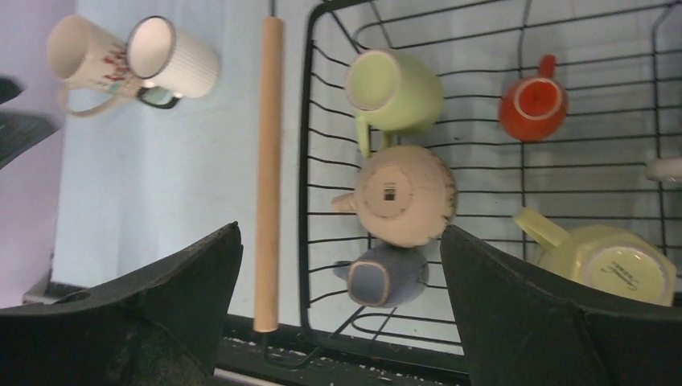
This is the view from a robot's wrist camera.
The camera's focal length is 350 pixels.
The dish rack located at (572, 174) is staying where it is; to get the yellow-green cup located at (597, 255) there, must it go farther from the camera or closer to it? farther
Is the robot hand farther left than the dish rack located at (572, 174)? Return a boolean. True
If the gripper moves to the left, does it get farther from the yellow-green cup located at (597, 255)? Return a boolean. True
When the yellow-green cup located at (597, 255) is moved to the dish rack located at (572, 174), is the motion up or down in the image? up
